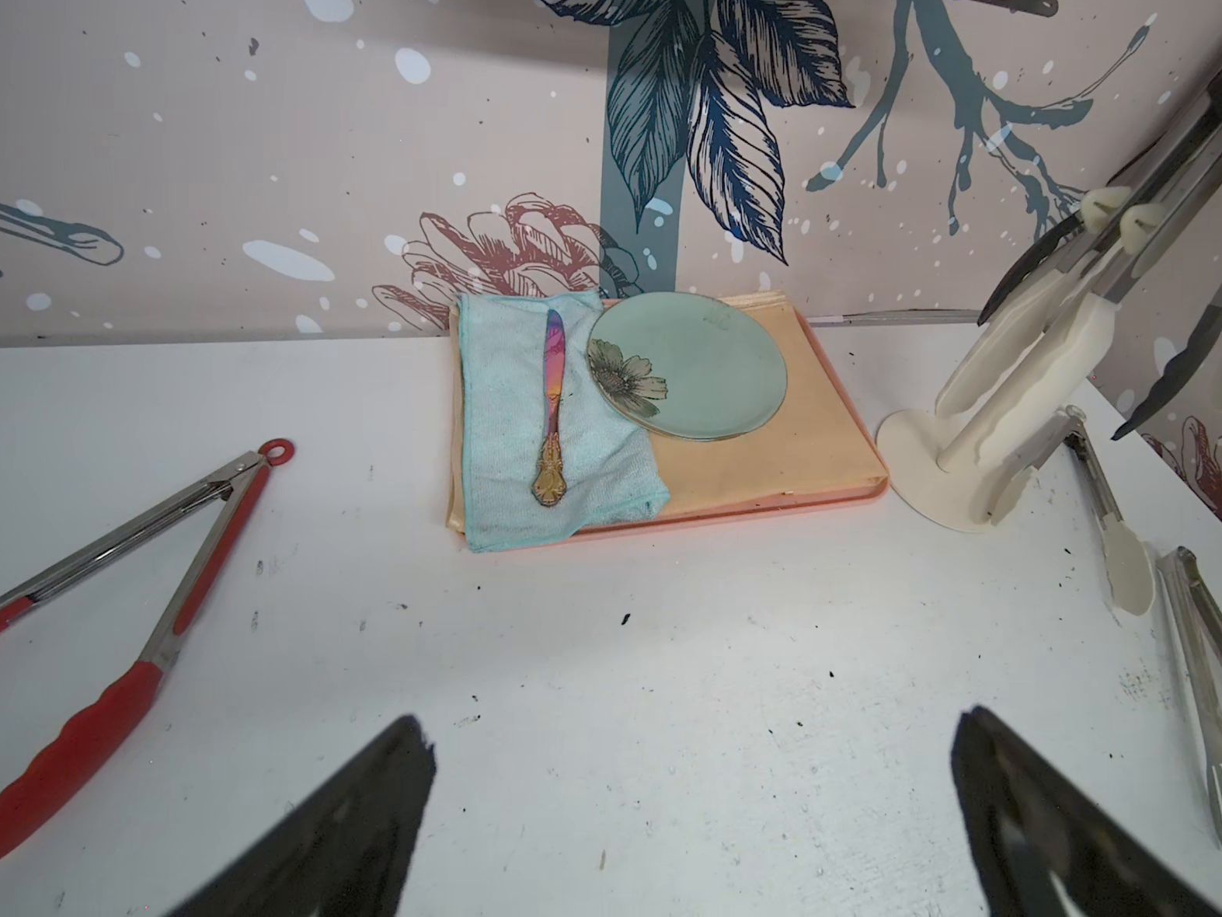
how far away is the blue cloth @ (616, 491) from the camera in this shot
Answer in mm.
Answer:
The camera is 389 mm from the blue cloth @ (616, 491).
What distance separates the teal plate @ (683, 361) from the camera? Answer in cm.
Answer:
Depth: 53.0 cm.
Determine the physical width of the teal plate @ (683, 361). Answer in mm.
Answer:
Maybe 196 mm.
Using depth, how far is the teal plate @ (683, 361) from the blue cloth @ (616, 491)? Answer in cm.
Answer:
About 18.6 cm apart.
